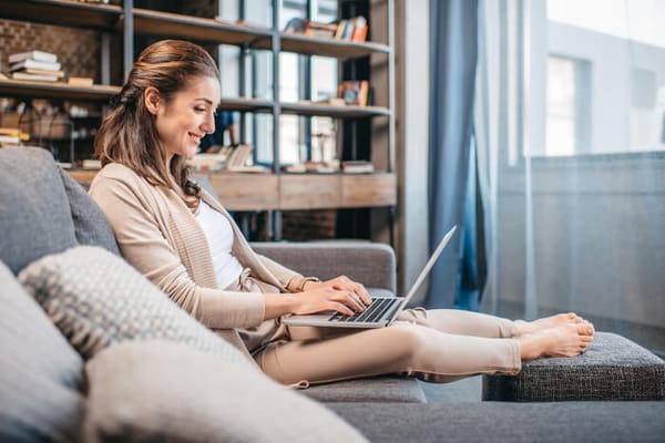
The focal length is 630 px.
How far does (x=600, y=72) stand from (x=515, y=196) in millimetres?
747

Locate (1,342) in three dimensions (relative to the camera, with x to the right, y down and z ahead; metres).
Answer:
(-0.30, 0.11, 0.58)

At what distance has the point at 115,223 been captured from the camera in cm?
132

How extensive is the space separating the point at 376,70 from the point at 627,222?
174cm

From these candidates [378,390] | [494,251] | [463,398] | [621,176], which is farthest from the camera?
[494,251]

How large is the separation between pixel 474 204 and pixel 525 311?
0.67m

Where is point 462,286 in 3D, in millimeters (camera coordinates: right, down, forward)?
(744, 371, 3617)

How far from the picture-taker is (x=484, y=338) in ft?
4.43

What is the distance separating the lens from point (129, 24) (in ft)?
9.78

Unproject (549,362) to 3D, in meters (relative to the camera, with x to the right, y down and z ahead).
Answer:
(0.44, 0.29, 1.30)

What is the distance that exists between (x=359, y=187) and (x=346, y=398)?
2.45 meters

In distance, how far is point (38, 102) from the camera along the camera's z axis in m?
5.57

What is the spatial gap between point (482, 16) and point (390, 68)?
58 centimetres

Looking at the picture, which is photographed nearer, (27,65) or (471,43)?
(27,65)

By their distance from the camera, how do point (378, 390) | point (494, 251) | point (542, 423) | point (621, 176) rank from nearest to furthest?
point (542, 423), point (378, 390), point (621, 176), point (494, 251)

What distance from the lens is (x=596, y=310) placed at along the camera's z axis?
299 centimetres

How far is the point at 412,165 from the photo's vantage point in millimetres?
3801

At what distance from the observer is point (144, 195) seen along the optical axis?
1390 mm

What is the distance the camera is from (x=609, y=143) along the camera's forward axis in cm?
293

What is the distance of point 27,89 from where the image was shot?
9.48 feet

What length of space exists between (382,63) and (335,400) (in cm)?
294

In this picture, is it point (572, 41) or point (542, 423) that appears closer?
point (542, 423)
